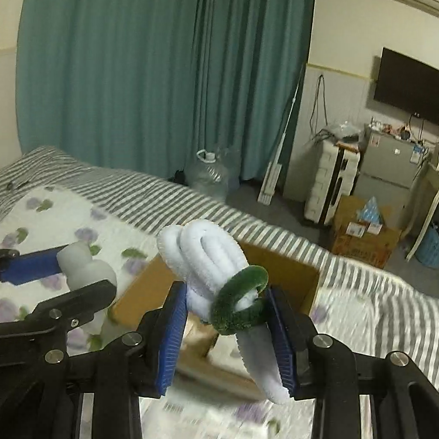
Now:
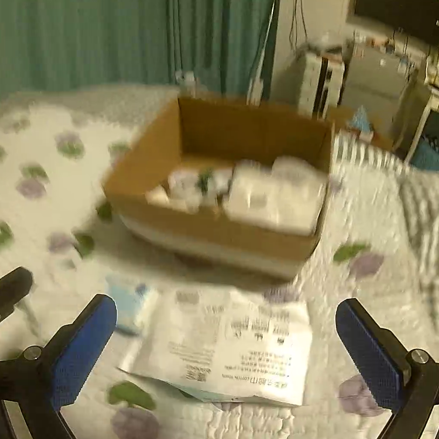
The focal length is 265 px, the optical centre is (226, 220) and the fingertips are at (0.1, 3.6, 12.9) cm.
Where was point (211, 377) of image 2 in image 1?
out of view
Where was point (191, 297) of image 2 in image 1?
[176, 408]
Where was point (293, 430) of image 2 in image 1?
out of view
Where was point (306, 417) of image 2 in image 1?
out of view
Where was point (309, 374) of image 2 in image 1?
out of view
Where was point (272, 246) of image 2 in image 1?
[246, 383]
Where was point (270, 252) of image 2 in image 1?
[244, 386]
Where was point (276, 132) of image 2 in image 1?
[270, 270]
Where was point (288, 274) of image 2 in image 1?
[259, 398]
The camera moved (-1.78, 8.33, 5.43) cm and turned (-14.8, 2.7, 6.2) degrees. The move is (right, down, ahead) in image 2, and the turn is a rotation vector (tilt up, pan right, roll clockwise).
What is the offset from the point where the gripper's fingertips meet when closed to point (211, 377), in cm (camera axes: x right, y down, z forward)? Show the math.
Match in image 1: out of view, so can't triangulate
Estimated depth ≈ 18.4 cm
Right of the camera ≈ -1.3 cm
Down from the camera ≈ 12.5 cm
Offset = (right, down, depth) - fingertips = (-1.3, 12.5, 18.4) - (0.1, 3.6, 12.9) = (-1.4, 8.9, 5.5) cm
Between the fingers? no
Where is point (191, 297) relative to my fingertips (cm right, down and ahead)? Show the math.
Match in image 1: (176, 408)
Lens distortion: too large to triangulate
Estimated depth ≈ 24.4 cm
Right of the camera ≈ -3.4 cm
Down from the camera ≈ 7.4 cm
Offset = (right, down, depth) - fingertips = (-3.4, 7.4, 24.4) - (0.1, 3.6, 12.9) = (-3.5, 3.8, 11.5) cm
Between the fingers? no
